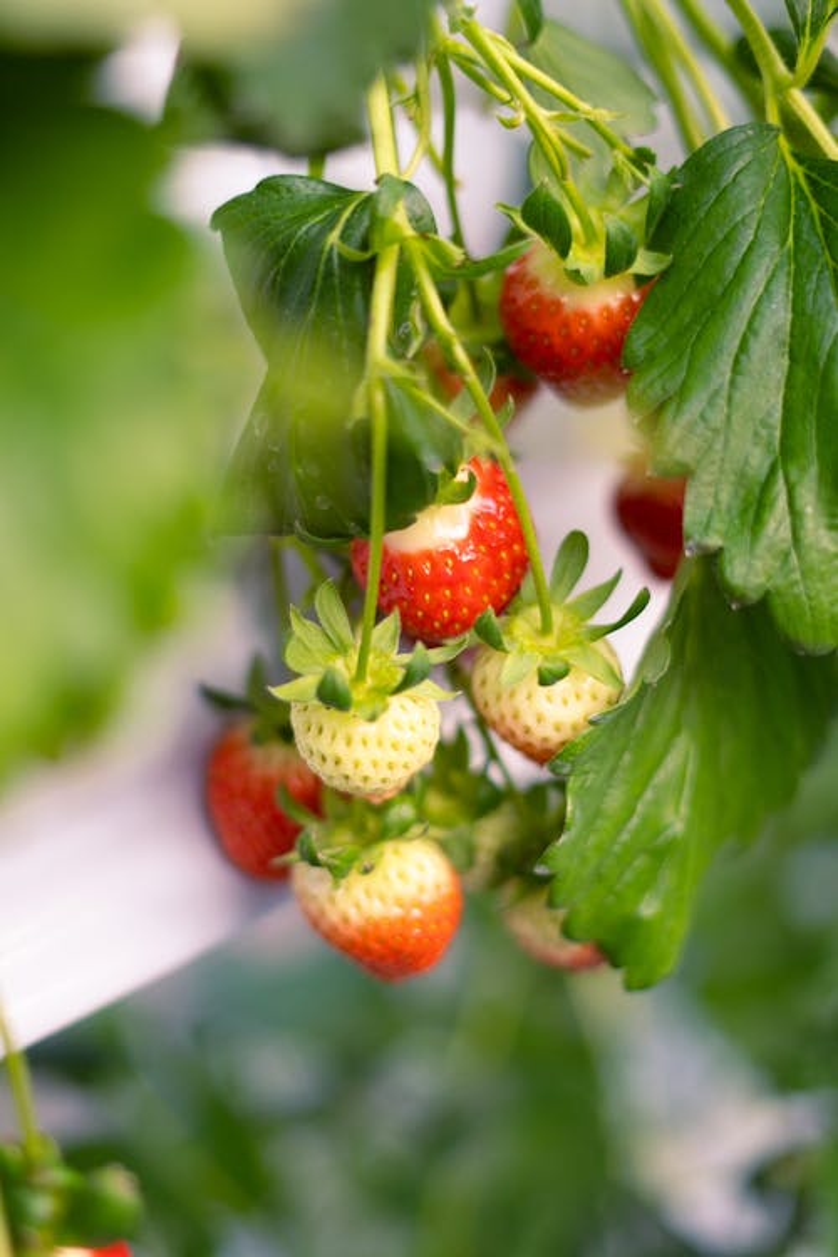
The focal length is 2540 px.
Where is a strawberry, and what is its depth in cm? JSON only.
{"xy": [548, 661], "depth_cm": 47.9}
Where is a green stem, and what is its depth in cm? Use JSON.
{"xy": [376, 366], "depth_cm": 40.1}
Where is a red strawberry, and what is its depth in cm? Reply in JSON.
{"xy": [451, 560], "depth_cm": 47.1}
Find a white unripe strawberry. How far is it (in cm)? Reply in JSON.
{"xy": [367, 743], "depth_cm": 46.0}
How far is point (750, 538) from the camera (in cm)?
45.7
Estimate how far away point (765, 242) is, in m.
0.466
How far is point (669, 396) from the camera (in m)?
0.461
